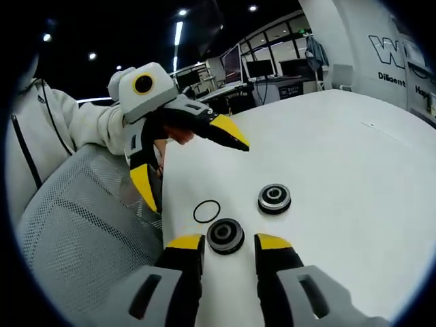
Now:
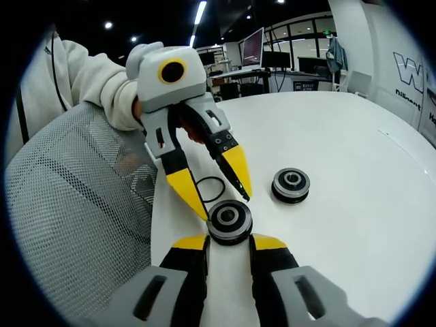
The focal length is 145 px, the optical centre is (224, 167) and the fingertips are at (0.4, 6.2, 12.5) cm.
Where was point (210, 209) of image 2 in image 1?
[209, 228]
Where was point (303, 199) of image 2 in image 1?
[287, 208]
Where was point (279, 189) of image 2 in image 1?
[263, 204]
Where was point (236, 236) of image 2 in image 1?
[231, 247]
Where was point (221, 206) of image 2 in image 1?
[217, 224]
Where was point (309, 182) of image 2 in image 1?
[290, 194]
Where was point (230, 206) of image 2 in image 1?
[224, 223]
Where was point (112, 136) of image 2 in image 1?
[113, 168]
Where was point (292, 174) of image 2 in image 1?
[273, 189]
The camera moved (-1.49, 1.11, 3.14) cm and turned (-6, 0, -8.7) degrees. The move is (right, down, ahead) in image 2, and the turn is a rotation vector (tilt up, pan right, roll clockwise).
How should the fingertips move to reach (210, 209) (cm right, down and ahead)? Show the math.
Match in image 1: (209, 228)
Lens distortion: small
With the camera's turn undone = (209, 228) rotated by (6, 0, 8.7) degrees = (202, 208)
Shift in x = 202 − 210 = -8 px, too small to triangulate
Depth ≈ 13.5 cm
Right of the camera ≈ -1.3 cm
Down from the camera ≈ 4.1 cm
Offset = (right, down, depth) − fingertips = (-1.3, 4.1, 13.5) − (0.4, 6.2, 12.5) = (-1.7, -2.1, 1.0) cm
Between the fingers? no
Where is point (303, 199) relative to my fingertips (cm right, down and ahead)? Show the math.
Match in image 1: (287, 208)
Lens distortion: too large to triangulate
Depth ≈ 13.4 cm
Right of the camera ≈ 8.3 cm
Down from the camera ≈ 3.4 cm
Offset = (right, down, depth) − fingertips = (8.3, 3.4, 13.4) − (0.4, 6.2, 12.5) = (7.9, -2.8, 0.9) cm
Between the fingers? no
